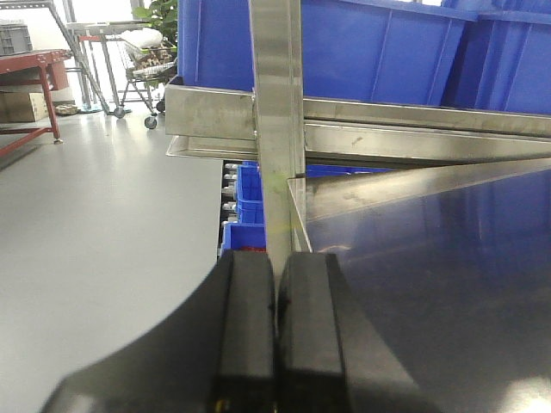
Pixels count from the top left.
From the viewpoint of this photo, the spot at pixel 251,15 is 49.9 cm away.
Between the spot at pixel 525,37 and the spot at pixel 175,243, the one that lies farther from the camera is the spot at pixel 175,243.
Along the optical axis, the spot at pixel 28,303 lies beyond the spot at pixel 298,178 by 91.3 cm.
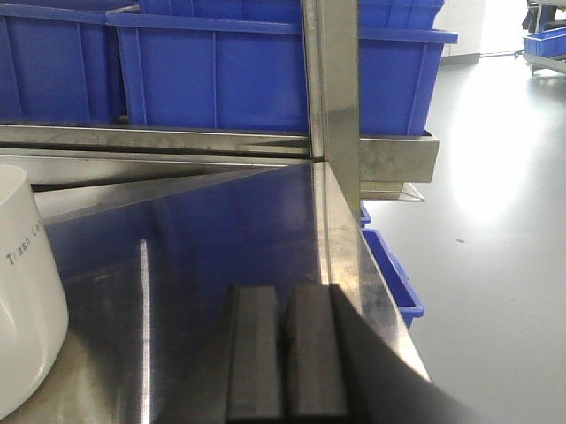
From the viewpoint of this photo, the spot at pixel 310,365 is 8.6 cm away.
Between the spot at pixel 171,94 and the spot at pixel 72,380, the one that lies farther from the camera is the spot at pixel 171,94.
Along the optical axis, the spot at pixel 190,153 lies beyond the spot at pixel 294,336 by 49.5 cm.
